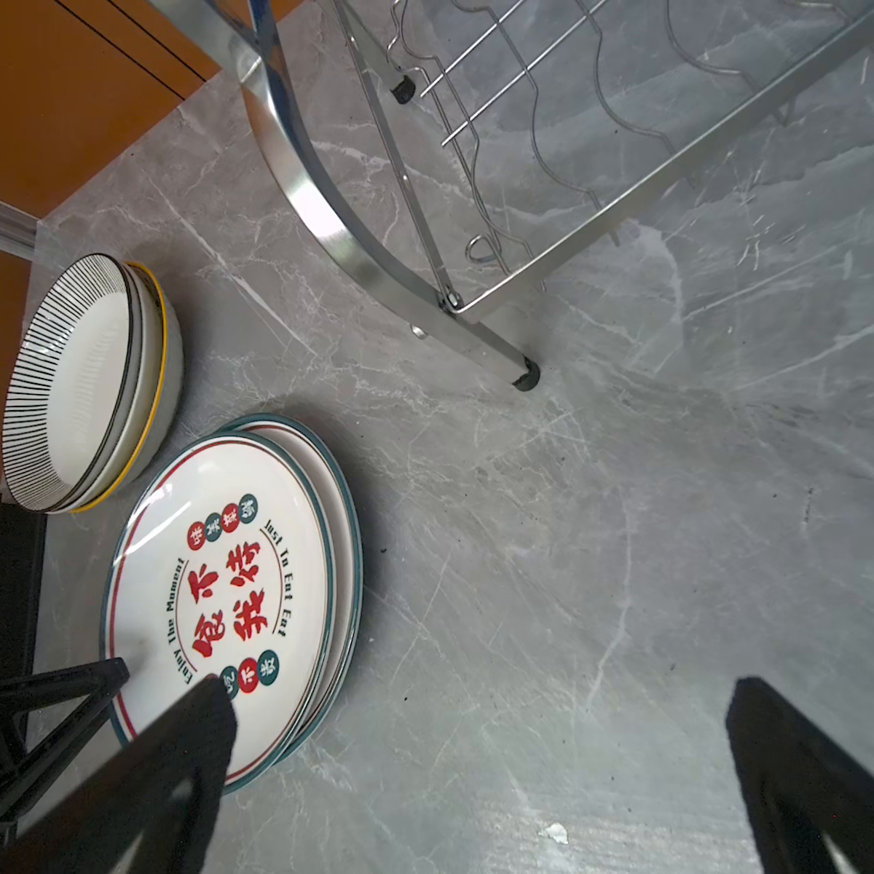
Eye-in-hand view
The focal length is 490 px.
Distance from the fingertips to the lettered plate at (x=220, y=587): 300 millimetres.
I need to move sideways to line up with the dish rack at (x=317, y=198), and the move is 56 millimetres to the left.
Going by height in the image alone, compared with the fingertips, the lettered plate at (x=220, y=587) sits higher.
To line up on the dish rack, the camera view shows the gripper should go up.
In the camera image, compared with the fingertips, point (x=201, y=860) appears lower.
